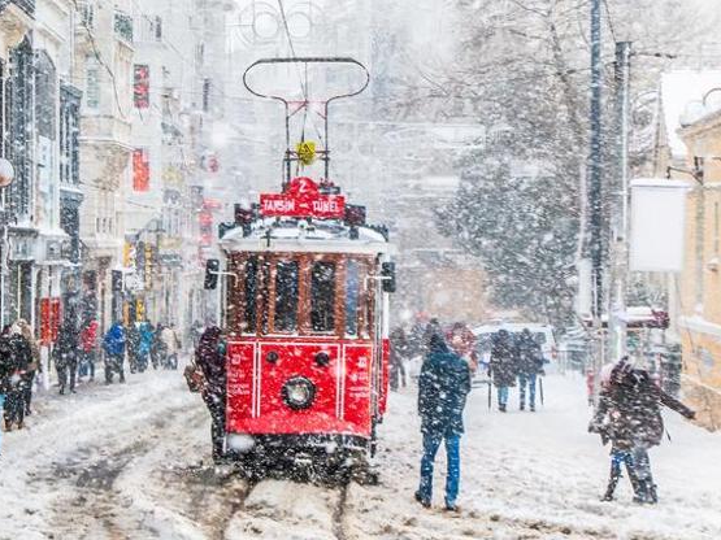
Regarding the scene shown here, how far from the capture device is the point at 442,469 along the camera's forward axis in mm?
15664

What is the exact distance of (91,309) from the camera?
137 ft

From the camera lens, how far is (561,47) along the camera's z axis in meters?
35.7

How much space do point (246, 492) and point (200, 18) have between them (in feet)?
203

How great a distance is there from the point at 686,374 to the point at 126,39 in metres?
26.5

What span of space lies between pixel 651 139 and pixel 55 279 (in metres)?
16.1

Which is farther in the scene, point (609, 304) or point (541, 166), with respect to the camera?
point (541, 166)

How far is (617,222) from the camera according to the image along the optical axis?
37628 millimetres

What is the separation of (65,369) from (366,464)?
14.0 m

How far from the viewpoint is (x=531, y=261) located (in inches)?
1745

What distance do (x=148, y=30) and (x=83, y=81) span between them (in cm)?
1479

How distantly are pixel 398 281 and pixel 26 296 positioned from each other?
107 feet

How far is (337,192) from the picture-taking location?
17.0 metres

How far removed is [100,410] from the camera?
75.6 ft

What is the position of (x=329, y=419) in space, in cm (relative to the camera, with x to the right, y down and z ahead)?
(-34, 163, 1434)

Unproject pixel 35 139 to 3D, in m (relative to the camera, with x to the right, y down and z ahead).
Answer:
(-7.96, -3.20, 32.51)

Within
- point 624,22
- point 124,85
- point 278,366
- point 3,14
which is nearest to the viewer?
point 278,366

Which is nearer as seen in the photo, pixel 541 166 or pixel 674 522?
pixel 674 522

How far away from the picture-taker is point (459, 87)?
121 feet

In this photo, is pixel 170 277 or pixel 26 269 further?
pixel 170 277

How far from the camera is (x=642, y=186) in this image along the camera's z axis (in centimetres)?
1880

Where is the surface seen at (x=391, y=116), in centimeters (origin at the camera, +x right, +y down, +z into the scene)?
(179, -886, 7611)

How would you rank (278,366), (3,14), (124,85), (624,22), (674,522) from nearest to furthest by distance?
(674,522) → (278,366) → (3,14) → (624,22) → (124,85)
